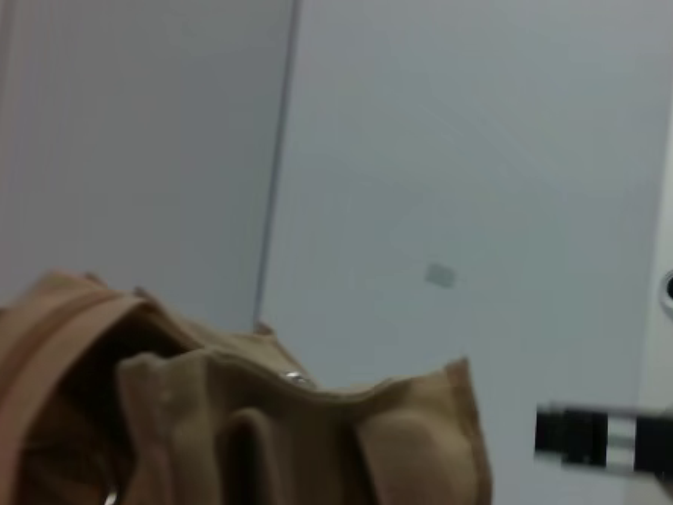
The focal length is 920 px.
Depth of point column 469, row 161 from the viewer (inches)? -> 37.0
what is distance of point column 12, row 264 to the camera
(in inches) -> 25.7
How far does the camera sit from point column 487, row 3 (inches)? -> 36.9
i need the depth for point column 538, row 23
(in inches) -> 36.1
